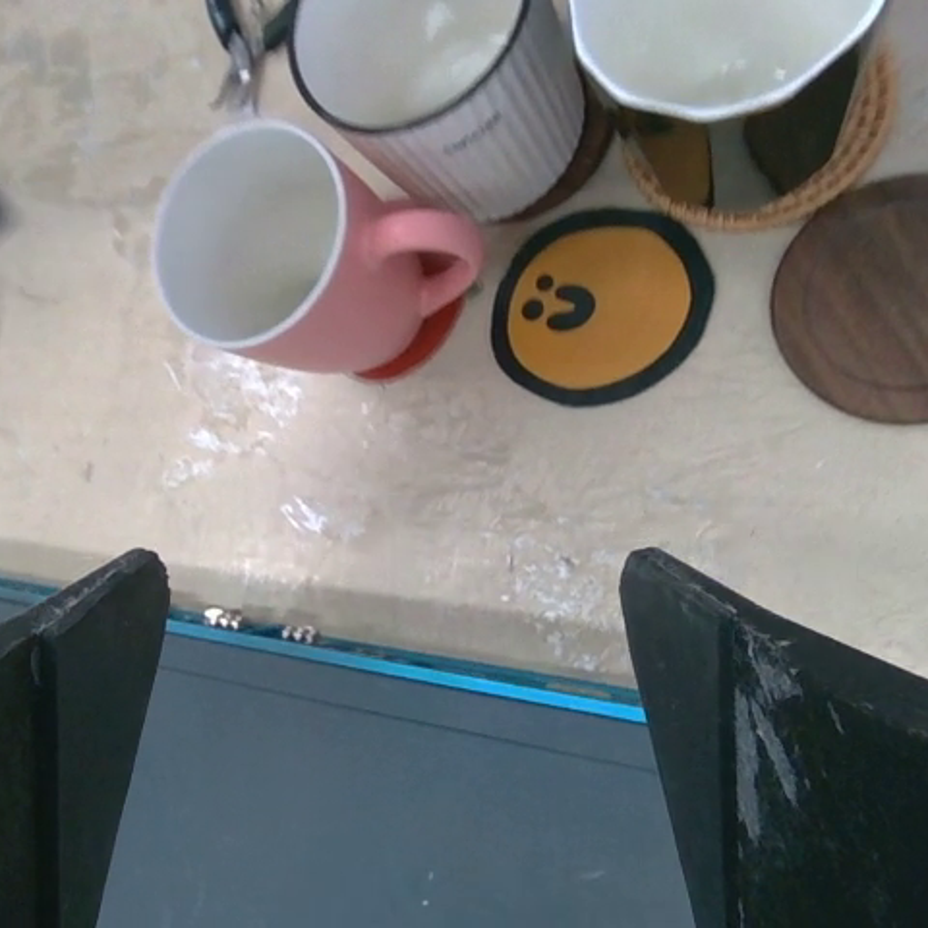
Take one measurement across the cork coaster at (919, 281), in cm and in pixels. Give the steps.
Real span ≈ 9.0 cm
Opposite edges: (917, 174), (917, 422)
Span in the image = 422 − 174 = 248 px
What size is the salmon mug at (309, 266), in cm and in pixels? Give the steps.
Real span ≈ 11.0 cm
Opposite edges: (167, 190), (419, 326)
Span in the image = √((419 − 167)² + (326 − 190)²) = 286 px
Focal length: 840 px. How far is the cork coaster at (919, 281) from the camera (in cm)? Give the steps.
Distance from the camera = focal length × real span / span in the image = 840 × 9.0 / 248 = 30.5 cm
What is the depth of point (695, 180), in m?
0.271
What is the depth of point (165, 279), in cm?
30.7
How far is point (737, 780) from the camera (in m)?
0.100
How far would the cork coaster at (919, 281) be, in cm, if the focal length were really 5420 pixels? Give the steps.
Distance from the camera = focal length × real span / span in the image = 5420 × 9.0 / 248 = 196.7 cm
